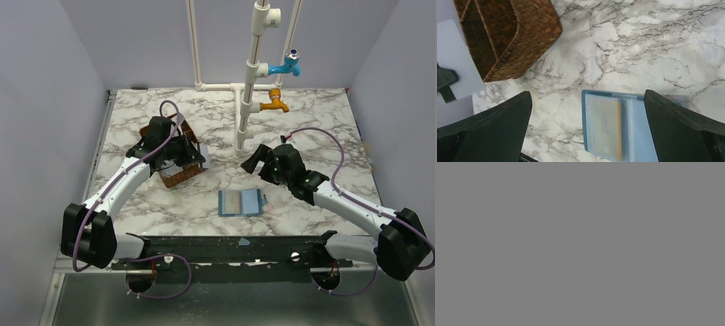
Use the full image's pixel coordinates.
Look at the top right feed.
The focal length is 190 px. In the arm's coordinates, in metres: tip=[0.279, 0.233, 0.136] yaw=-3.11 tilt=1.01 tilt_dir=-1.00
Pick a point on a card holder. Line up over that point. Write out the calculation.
Card holder: at (633, 128)
Spot straight below the gripper: (650, 80)
Error right in the picture: about -0.021 m
Error up in the picture: about -0.063 m
Picture right, in the arm's axes = (cos(yaw), sin(yaw)) = (cos(-3.11), sin(-3.11)) = (-1.000, -0.032)
Picture up, in the arm's axes = (-sin(yaw), cos(yaw)) = (0.032, -1.000)
Move = error right * picture right + error up * picture up = -0.021 * (-1.000, -0.032) + (-0.063) * (0.032, -1.000) = (0.019, 0.064) m
New position = tip + move = (0.279, 0.233) + (0.019, 0.064) = (0.298, 0.297) m
Distance to move = sqrt(0.019^2 + 0.064^2) = 0.067 m
Already lined up (within 0.02 m)? 0.067 >= 0.02, so no
